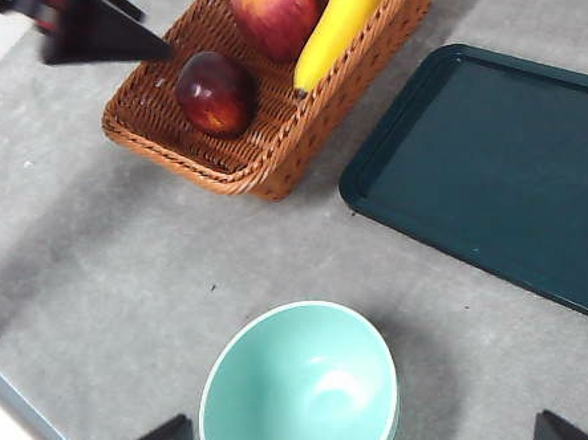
Pulling the dark flat tray located at (566, 184) to centre it in the picture: is the leading edge its left or right side?
a) right
b) left
=> b)
If the gripper needs to retreat from the plum, does it go right or left from the camera's viewpoint?
a) left
b) right
=> b)
